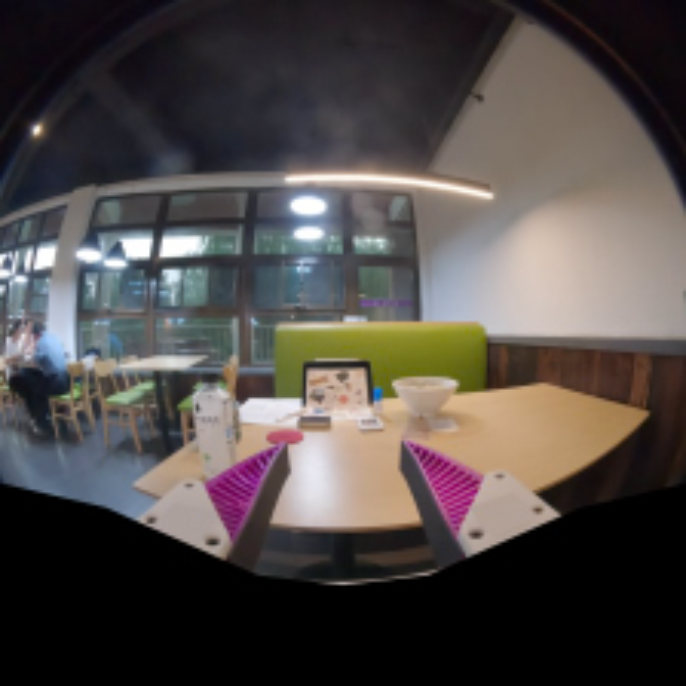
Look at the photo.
**The surface at (271, 402) is it farther from camera than the pale wooden tabletop at (522, 430)?**
yes

**From where this photo was taken, how far away is the surface at (405, 271)?**
11.1 ft

**Which of these two is further from the camera: the surface at (372, 295), the white bowl at (424, 396)?**
the surface at (372, 295)

